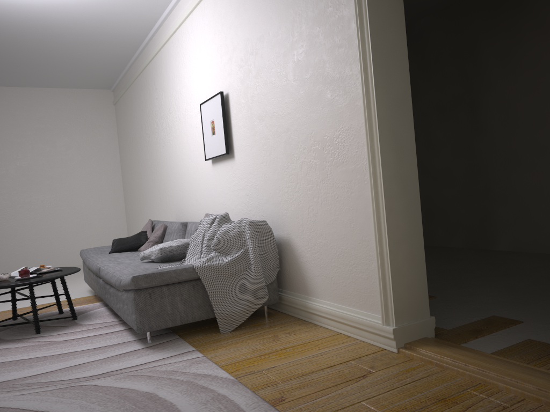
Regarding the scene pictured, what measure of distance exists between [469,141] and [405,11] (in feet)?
6.33

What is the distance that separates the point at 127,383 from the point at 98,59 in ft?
19.5

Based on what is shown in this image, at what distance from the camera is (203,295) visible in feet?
11.0

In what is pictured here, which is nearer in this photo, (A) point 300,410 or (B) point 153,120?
(A) point 300,410

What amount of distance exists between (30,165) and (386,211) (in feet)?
25.1

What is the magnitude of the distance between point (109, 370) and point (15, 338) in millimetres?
1452

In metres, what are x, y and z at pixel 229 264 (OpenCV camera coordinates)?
(-0.46, 0.41, 3.39)

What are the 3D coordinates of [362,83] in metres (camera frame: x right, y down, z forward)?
(0.38, -0.69, 2.65)

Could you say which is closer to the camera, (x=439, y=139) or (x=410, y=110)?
(x=410, y=110)

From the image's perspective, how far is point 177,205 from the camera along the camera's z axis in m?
6.06

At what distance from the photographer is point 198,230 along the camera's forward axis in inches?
150

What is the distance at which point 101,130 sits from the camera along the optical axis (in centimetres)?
888

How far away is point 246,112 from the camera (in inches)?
159

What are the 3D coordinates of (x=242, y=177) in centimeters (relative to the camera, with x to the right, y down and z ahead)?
(-46, -26, 424)

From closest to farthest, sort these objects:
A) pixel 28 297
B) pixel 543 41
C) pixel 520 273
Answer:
pixel 28 297
pixel 520 273
pixel 543 41

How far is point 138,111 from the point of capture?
7.38 m

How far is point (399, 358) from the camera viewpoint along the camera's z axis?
2549mm

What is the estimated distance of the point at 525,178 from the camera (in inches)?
218

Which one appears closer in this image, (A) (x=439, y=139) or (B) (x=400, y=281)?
(B) (x=400, y=281)

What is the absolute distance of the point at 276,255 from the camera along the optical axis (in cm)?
365

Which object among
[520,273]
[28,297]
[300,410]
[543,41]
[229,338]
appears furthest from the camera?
[543,41]

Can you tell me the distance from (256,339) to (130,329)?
114cm

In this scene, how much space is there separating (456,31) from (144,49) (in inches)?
168
